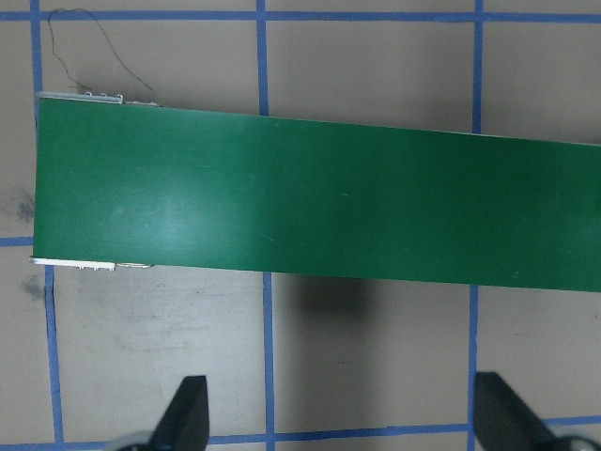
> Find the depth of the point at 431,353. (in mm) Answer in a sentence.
The point at 431,353 appears at a camera distance of 515 mm.
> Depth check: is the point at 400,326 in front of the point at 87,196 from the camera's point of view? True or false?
false
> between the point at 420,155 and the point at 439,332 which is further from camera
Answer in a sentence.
Of the two, the point at 420,155 and the point at 439,332, the farther is the point at 439,332.
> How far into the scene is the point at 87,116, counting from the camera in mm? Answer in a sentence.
Measured from the camera, the point at 87,116 is 408 mm away.
